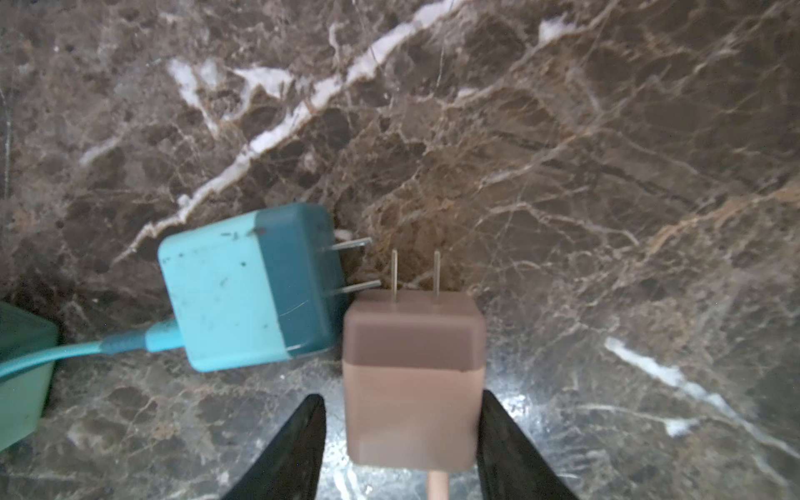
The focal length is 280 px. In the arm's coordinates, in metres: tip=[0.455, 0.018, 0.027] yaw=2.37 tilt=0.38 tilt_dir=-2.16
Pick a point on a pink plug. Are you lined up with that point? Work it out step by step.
Pink plug: pixel (413, 376)
Going straight down, the gripper lands at: (396, 407)
Offset right in the picture ~ 0.007 m
Offset up in the picture ~ 0.019 m
Picture right, in the arm's axes = (cos(yaw), sin(yaw)) = (cos(2.37), sin(2.37)) = (-0.717, 0.697)
Picture up, in the arm's axes = (-sin(yaw), cos(yaw)) = (-0.697, -0.717)
Move = offset right * picture right + offset up * picture up = 0.007 * (-0.717, 0.697) + 0.019 * (-0.697, -0.717) = (-0.018, -0.009) m
New position = tip + move = (0.455, 0.018) + (-0.018, -0.009) = (0.437, 0.009) m
Length of the move = sqrt((-0.018)**2 + (-0.009)**2) = 0.02012 m
Lined up (within 0.02 m)? 0.02012 >= 0.02, so no
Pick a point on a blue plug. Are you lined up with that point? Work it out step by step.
Blue plug: pixel (242, 286)
Going straight down, the gripper lands at: (396, 407)
Offset right in the picture ~ -0.042 m
Offset up in the picture ~ 0.042 m
Picture right, in the arm's axes = (cos(yaw), sin(yaw)) = (cos(2.37), sin(2.37)) = (-0.717, 0.697)
Picture up, in the arm's axes = (-sin(yaw), cos(yaw)) = (-0.697, -0.717)
Move = offset right * picture right + offset up * picture up = -0.042 * (-0.717, 0.697) + 0.042 * (-0.697, -0.717) = (0.001, -0.059) m
New position = tip + move = (0.455, 0.018) + (0.001, -0.059) = (0.456, -0.041) m
Length of the move = sqrt(0.001**2 + (-0.059)**2) = 0.059 m
Lined up (within 0.02 m)? 0.059 >= 0.02, so no
